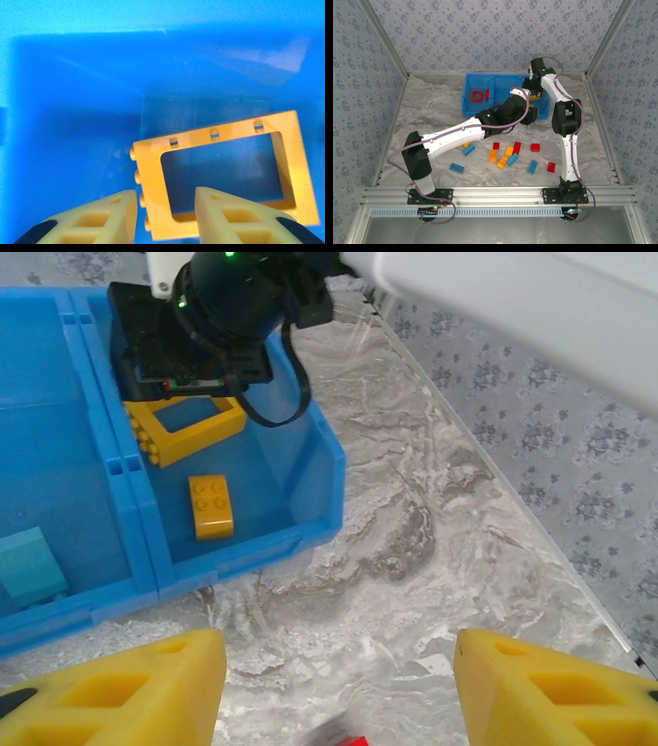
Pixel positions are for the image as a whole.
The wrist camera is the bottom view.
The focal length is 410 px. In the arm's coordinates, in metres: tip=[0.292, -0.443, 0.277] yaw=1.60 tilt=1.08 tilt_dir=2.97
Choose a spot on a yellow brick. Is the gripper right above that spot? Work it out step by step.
Yellow brick: at (211, 506)
Where the gripper would land: (221, 732)
Gap right in the picture ~ -0.038 m
Gap up in the picture ~ 0.170 m
Picture right, in the arm's axes = (cos(yaw), sin(yaw)) = (cos(1.60), sin(1.60)) = (-0.029, 1.000)
Picture up, in the arm's axes = (-sin(yaw), cos(yaw)) = (-1.000, -0.029)
Move = gap right * picture right + gap up * picture up = -0.038 * (-0.029, 1.000) + 0.170 * (-1.000, -0.029) = (-0.169, -0.043) m
Goal = tip + move = (0.292, -0.443) + (-0.169, -0.043) = (0.123, -0.486) m
Length of the move = sqrt((-0.169)**2 + (-0.043)**2) = 0.174 m
Lined up (within 0.02 m)? 0.174 >= 0.02, so no
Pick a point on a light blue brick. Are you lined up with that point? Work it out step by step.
Light blue brick: at (28, 566)
Where the gripper would land: (221, 732)
Gap right in the picture ~ -0.147 m
Gap up in the picture ~ 0.090 m
Picture right, in the arm's axes = (cos(yaw), sin(yaw)) = (cos(1.60), sin(1.60)) = (-0.029, 1.000)
Picture up, in the arm's axes = (-sin(yaw), cos(yaw)) = (-1.000, -0.029)
Move = gap right * picture right + gap up * picture up = -0.147 * (-0.029, 1.000) + 0.090 * (-1.000, -0.029) = (-0.086, -0.150) m
Goal = tip + move = (0.292, -0.443) + (-0.086, -0.150) = (0.206, -0.593) m
Length of the move = sqrt((-0.086)**2 + (-0.150)**2) = 0.173 m
Lined up (within 0.02 m)? 0.173 >= 0.02, so no
